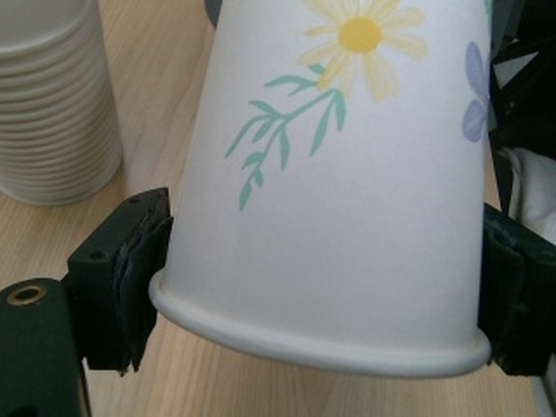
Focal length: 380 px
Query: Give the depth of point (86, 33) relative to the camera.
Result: 13.8 centimetres.
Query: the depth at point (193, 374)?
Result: 17.8 centimetres.
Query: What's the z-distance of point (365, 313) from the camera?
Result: 6.1 centimetres.
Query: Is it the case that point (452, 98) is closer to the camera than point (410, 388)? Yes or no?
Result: Yes.
